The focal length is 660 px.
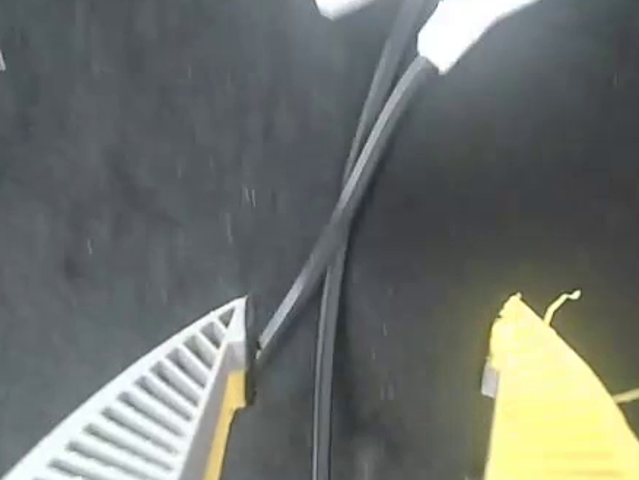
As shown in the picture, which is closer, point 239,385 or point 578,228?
point 239,385

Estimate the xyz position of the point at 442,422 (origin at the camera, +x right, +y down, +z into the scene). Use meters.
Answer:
(0.030, 0.045, 0.165)

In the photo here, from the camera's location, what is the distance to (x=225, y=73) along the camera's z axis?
14.8cm

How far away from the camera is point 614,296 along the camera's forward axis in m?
0.16

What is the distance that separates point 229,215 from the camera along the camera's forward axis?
0.509 ft

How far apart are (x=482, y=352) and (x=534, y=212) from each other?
36 mm

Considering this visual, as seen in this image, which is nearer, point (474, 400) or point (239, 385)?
point (239, 385)

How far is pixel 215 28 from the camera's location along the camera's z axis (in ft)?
0.48

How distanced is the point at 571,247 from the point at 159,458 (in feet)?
0.35

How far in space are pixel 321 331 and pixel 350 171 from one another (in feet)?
0.13

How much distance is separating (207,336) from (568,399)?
6.0 centimetres

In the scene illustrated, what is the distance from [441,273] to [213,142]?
6.2 cm

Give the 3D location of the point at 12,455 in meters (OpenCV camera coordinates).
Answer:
(-0.078, 0.055, 0.170)

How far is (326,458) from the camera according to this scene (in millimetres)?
167

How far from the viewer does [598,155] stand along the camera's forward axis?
15.2 cm

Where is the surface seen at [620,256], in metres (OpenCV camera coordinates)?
(0.070, 0.004, 0.156)

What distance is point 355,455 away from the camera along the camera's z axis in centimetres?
16.7

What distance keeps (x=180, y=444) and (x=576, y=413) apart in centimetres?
5.6

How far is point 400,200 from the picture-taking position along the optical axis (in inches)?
6.07

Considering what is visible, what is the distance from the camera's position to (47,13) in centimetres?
14.6
